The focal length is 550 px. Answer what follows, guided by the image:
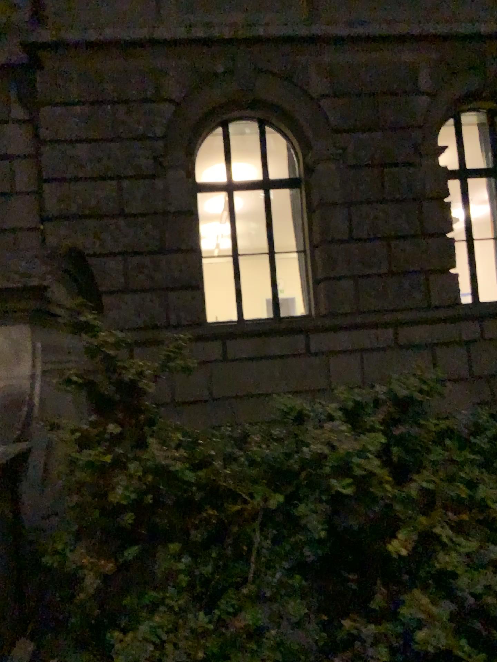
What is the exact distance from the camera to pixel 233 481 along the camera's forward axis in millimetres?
1913

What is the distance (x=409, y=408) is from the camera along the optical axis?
60.9 inches

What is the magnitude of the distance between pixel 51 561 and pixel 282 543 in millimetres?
859

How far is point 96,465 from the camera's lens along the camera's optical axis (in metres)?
1.74

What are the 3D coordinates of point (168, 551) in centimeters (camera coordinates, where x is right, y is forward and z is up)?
(-26, 185, -76)

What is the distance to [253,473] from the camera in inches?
75.4

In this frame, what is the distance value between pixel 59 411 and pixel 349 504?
299 centimetres

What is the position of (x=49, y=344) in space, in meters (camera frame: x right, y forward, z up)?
(-1.34, 3.74, -0.14)

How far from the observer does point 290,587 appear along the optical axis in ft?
5.54

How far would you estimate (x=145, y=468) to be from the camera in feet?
5.77

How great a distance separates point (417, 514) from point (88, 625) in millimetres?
1719

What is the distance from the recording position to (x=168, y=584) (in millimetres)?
1864

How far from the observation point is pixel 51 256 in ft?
11.4

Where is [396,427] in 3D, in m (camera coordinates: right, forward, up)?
(0.44, 1.63, -0.30)

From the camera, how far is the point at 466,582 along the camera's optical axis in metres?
1.22
